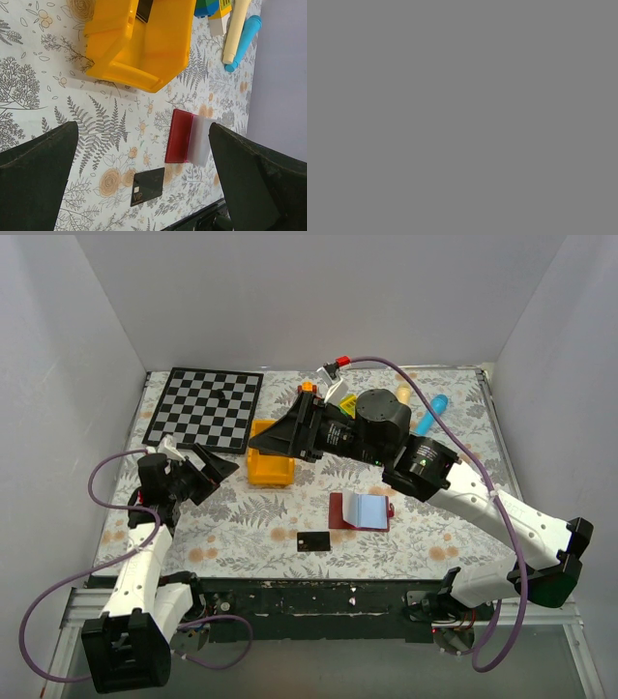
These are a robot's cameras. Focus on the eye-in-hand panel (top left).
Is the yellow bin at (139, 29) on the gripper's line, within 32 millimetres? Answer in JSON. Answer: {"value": false}
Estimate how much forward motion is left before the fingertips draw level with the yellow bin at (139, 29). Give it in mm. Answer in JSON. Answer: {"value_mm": 218}
